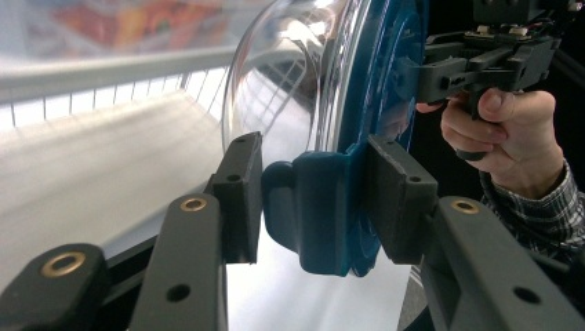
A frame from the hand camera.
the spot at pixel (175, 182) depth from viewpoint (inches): 13.6
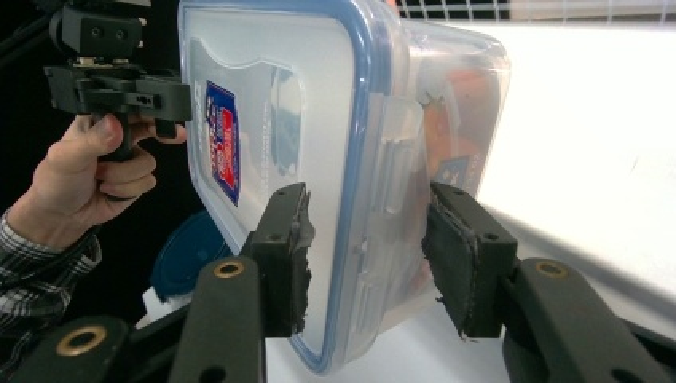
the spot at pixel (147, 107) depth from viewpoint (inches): 9.3
